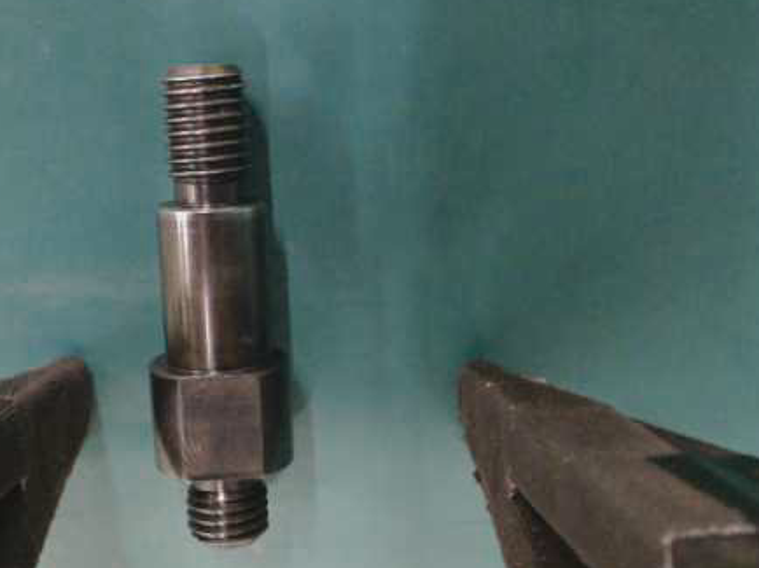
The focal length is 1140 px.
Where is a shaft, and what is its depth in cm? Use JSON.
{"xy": [214, 306], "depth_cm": 14.9}
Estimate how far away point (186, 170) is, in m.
0.147
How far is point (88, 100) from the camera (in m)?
0.150
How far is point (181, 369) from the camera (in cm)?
15.1
